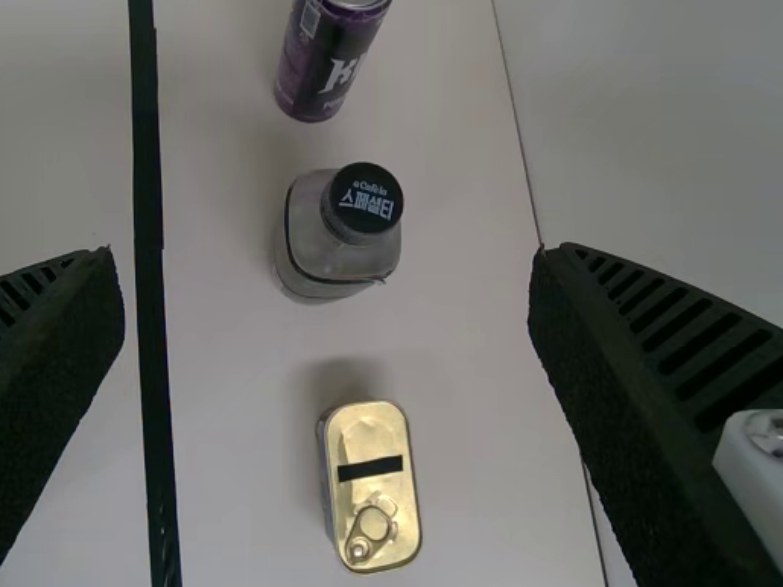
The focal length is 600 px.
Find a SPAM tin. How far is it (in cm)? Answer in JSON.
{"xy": [371, 490], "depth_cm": 37.5}
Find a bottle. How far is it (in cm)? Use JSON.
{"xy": [313, 259], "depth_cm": 32.4}
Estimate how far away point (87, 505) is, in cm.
37.0
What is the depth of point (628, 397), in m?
0.073
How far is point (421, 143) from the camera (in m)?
0.502
